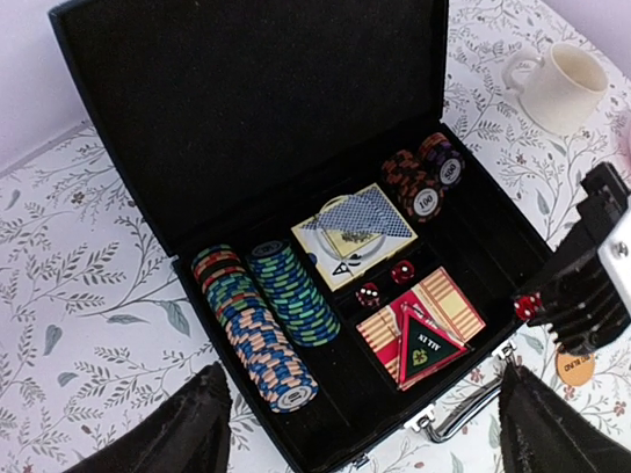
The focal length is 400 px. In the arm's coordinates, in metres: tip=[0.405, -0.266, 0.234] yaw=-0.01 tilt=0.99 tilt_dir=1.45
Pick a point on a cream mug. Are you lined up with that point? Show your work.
Cream mug: at (561, 91)
Going straight down, the gripper lands at: (320, 396)
Error right in the image ~ 0.263 m
Error up in the image ~ 0.310 m
Image right, in the arm's axes = (cos(yaw), sin(yaw)) = (cos(-0.01), sin(-0.01)) = (1.000, -0.010)
Image up, in the arm's axes = (-sin(yaw), cos(yaw)) = (0.010, 1.000)
Move = error right * image right + error up * image up = 0.263 * (1.000, -0.010) + 0.310 * (0.010, 1.000) = (0.266, 0.307) m
Goal = tip + move = (0.405, -0.266) + (0.266, 0.307) = (0.671, 0.041) m
Length of the move = sqrt(0.266**2 + 0.307**2) = 0.406 m
Lined up (within 0.02 m)? 0.406 >= 0.02, so no
